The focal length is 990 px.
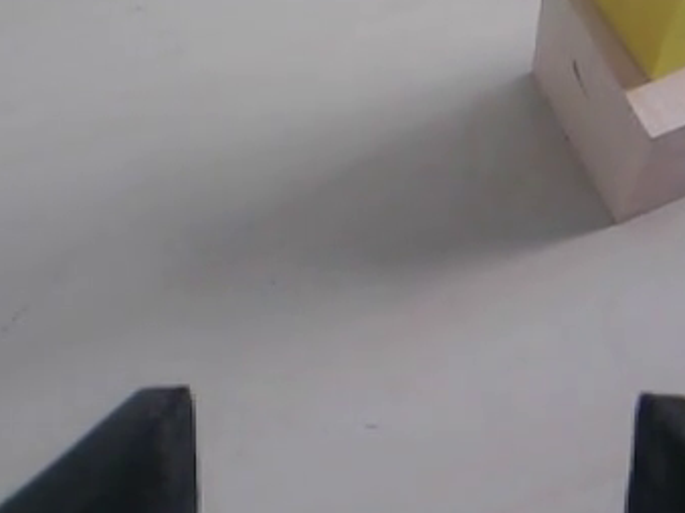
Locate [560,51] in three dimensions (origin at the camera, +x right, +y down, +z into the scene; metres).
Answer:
(0.084, -0.079, 0.376)

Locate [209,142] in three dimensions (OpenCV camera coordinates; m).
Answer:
(-0.057, -0.049, 0.428)

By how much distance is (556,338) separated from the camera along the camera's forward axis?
1.251ft

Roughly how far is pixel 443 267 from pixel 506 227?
0.031m

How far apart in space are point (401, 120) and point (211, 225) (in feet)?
0.300

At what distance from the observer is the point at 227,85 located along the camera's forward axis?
17.19 inches

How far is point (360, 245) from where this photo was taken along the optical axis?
40.4 cm

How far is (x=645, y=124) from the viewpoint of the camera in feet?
1.069

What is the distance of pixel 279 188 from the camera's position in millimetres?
416

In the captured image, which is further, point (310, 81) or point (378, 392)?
point (310, 81)

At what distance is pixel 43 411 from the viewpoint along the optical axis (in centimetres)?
39.3

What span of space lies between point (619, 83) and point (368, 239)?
122 mm

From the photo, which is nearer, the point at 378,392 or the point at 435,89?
the point at 378,392

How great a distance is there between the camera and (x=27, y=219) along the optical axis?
423mm

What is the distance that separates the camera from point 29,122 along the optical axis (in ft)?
1.443

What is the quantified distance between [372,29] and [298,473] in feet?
0.641

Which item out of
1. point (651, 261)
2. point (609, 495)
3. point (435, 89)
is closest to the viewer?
point (609, 495)

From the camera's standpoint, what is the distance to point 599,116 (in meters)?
0.365

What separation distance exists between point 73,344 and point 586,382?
19.9 centimetres

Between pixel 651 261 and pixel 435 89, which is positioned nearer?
pixel 651 261

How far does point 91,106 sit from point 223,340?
12.5 centimetres

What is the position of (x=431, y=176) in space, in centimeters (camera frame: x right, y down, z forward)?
(3.7, -3.3, 41.1)

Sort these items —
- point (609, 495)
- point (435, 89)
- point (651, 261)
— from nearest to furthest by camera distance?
1. point (609, 495)
2. point (651, 261)
3. point (435, 89)
